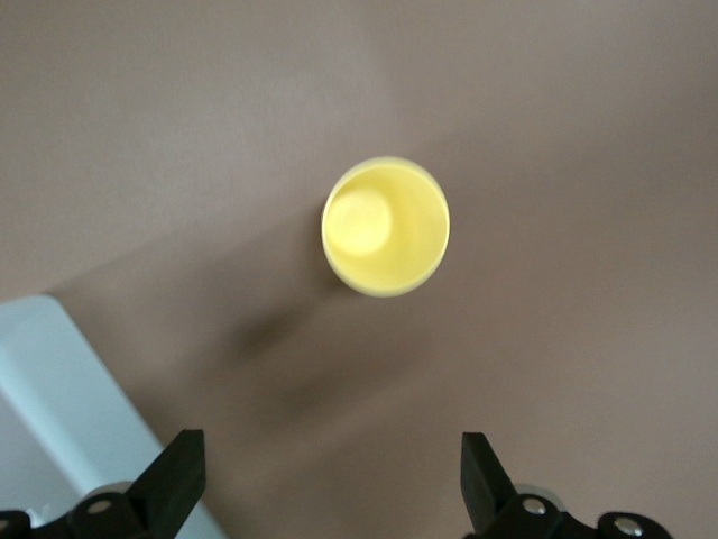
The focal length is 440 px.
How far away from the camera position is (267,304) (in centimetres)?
31.7

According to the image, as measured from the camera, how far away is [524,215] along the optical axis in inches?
13.75

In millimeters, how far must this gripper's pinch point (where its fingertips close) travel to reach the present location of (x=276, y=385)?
175

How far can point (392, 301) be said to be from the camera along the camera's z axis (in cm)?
33.8

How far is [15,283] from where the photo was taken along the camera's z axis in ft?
0.907

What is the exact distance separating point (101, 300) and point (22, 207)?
0.073 m

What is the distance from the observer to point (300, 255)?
0.316 metres

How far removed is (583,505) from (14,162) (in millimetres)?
540

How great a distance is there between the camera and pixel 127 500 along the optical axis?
108mm

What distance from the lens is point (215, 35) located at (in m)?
0.276

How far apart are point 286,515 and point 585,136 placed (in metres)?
0.390

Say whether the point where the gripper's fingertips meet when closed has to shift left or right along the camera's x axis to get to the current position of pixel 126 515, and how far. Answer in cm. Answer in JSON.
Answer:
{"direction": "left", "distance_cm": 4.4}

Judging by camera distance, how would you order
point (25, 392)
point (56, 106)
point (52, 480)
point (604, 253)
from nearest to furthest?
1. point (25, 392)
2. point (56, 106)
3. point (52, 480)
4. point (604, 253)

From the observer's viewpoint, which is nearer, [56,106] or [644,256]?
[56,106]

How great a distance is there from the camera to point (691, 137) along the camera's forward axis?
371 mm

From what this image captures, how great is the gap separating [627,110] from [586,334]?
0.190 m

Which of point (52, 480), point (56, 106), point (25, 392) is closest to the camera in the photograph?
point (25, 392)

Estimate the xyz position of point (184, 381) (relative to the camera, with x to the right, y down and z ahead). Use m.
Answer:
(-0.128, 0.077, 0.313)

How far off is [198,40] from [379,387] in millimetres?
277

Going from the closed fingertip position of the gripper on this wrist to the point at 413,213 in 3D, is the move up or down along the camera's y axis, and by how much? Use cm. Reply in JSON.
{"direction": "up", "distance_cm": 10.4}

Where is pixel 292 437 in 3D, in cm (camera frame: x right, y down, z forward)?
(-5.5, 12.8, 34.0)

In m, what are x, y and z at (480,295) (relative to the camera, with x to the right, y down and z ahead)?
(0.096, 0.017, 0.354)

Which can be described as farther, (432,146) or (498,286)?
(498,286)

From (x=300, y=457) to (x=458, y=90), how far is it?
0.306 metres

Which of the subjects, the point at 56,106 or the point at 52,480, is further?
the point at 52,480

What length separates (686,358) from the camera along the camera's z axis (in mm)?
414

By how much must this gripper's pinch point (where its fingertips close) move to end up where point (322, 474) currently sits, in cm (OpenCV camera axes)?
(-2.2, 10.0, 18.7)
